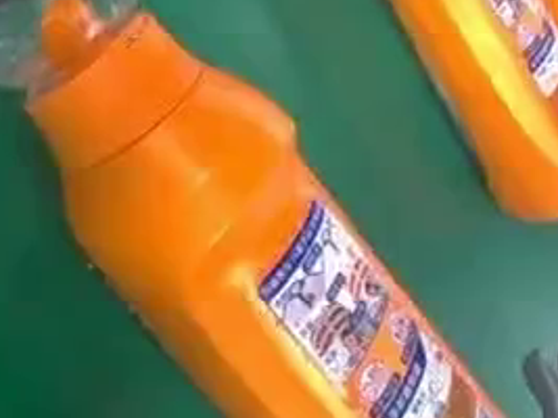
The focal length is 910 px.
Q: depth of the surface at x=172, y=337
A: The surface at x=172, y=337 sits about 30.2 centimeters away.
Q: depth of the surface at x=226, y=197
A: The surface at x=226, y=197 sits about 27.8 centimeters away.
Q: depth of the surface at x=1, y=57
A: The surface at x=1, y=57 sits about 27.6 centimeters away.
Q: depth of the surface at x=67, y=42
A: The surface at x=67, y=42 sits about 27.1 centimeters away.
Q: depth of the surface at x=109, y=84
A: The surface at x=109, y=84 sits about 26.9 centimeters away.
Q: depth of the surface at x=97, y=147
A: The surface at x=97, y=147 sits about 27.4 centimeters away.
